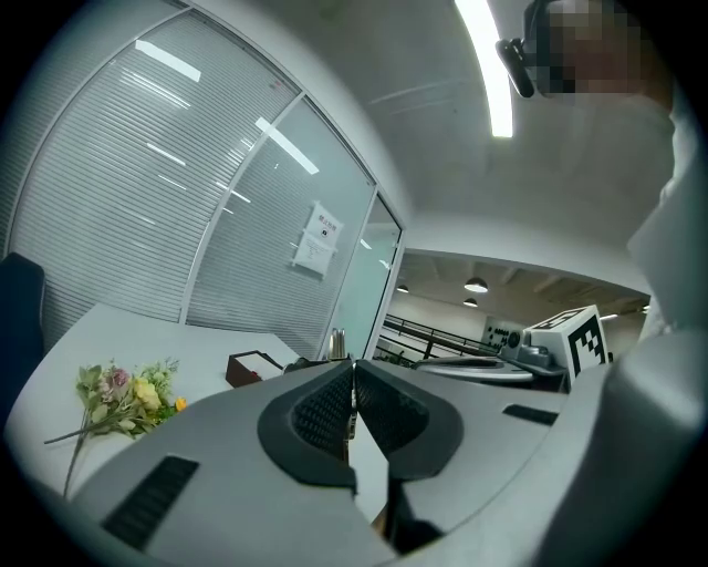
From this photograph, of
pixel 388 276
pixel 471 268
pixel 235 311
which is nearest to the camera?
pixel 235 311

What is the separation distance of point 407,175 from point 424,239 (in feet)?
3.35

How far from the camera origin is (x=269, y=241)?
0.94 metres

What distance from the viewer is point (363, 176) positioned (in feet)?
4.93

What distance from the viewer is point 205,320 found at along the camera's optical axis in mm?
713

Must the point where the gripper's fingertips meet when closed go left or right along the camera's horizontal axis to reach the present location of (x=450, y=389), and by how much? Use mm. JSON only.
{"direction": "right", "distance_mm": 37}

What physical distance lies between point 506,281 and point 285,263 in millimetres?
5780

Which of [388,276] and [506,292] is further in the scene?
[506,292]

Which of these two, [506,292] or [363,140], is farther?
[506,292]

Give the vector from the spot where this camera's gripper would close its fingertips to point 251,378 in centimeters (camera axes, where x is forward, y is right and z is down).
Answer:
(29.8, -30.3, 23.1)

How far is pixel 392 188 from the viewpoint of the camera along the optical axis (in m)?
1.93

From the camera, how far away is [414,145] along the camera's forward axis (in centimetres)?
185.0

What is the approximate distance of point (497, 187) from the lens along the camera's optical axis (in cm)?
181.6

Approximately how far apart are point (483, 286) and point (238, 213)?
4.16 metres

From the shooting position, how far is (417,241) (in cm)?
244.3

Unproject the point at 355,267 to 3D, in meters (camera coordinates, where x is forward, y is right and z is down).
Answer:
(1.743, 0.037, -0.149)

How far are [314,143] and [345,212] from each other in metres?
0.61

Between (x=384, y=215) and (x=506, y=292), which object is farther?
(x=506, y=292)

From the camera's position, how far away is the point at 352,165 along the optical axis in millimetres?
1357

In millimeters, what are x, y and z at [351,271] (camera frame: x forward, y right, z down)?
(1593, -9, -94)

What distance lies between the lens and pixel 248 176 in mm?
754

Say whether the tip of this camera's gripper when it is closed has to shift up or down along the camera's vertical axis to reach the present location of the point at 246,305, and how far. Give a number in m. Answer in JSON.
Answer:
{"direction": "down", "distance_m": 0.086}

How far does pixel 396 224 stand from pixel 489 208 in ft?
4.77

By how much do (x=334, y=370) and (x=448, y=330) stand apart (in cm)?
629.1

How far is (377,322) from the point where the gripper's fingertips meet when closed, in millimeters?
2260

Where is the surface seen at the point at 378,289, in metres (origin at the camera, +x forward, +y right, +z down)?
(2.239, 0.362, 0.108)

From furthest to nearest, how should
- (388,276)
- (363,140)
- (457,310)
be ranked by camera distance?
(457,310)
(388,276)
(363,140)
